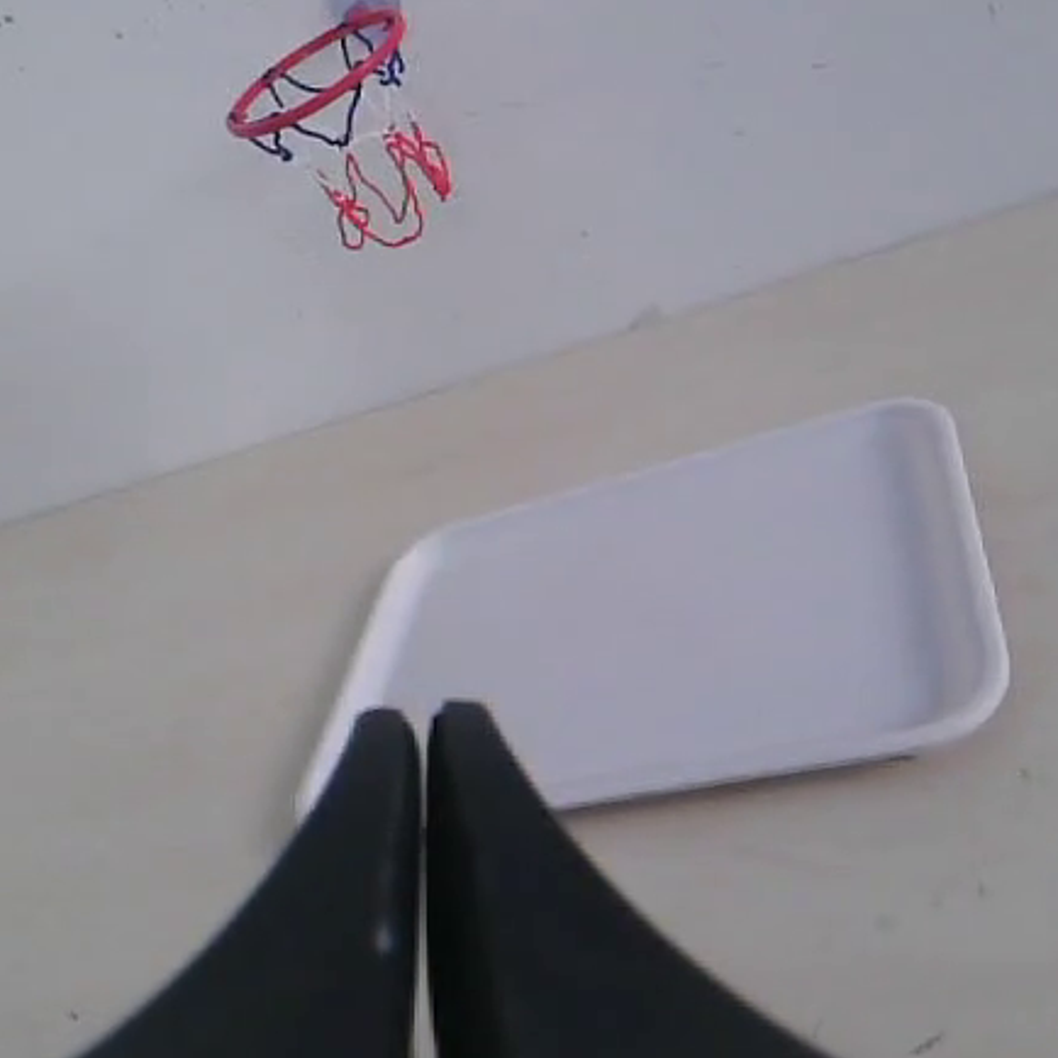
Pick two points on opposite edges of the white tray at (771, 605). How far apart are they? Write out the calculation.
True size ≈ 26.5 cm
Edge pixels: (335, 708), (983, 558)
Apparent size = √((983 - 335)² + (708 - 558)²) = 665 px
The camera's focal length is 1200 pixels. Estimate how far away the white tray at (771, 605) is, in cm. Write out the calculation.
Depth = focal length × true size / apparent size = 1200 × 26.5 / 665 = 47.8 cm
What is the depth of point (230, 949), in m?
0.075
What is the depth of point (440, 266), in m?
0.737
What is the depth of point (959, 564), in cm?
42.1
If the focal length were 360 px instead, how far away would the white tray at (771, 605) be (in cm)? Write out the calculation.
Depth = focal length × true size / apparent size = 360 × 26.5 / 665 = 14.3 cm
